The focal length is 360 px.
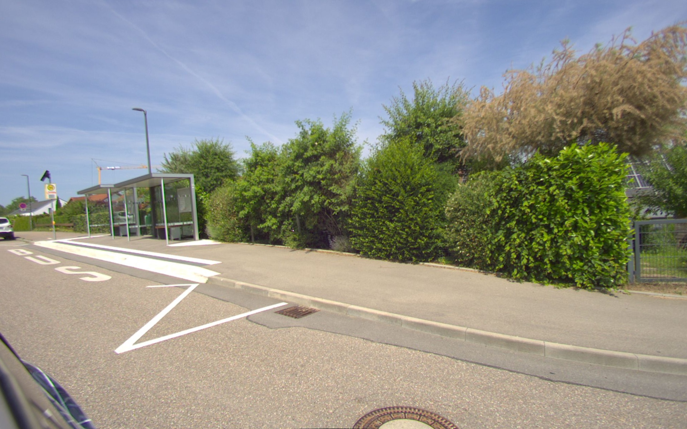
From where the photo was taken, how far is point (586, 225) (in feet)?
19.1

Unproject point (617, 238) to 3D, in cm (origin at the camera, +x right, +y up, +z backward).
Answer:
(446, -40, -569)

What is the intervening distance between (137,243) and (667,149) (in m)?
17.2

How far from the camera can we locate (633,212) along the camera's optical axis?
18.4 feet

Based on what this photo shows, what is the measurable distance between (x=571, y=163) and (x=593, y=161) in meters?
0.31

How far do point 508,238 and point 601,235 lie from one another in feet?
4.47

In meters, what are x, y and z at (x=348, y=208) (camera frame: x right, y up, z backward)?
(0.25, 0.11, -8.84)

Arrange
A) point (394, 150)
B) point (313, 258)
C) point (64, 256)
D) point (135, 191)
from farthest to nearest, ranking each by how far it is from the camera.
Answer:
1. point (135, 191)
2. point (64, 256)
3. point (394, 150)
4. point (313, 258)

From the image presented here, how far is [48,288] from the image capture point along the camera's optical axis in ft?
24.4

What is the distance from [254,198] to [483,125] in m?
6.96

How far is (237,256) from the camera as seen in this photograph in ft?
32.3

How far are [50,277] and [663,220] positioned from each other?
1292 cm

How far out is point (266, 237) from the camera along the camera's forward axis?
12.8 meters

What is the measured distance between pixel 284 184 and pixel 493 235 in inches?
231

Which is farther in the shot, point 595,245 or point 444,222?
point 444,222

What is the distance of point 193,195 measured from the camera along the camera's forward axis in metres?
14.1

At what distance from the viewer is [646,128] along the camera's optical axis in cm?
590

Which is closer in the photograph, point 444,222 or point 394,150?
point 444,222

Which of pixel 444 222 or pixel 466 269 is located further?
pixel 444 222

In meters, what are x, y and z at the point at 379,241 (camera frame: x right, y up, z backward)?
(0.99, -0.66, -8.61)

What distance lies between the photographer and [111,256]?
11556mm

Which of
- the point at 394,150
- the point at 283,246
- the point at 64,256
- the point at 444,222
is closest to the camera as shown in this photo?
the point at 444,222

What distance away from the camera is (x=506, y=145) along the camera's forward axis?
7183 mm
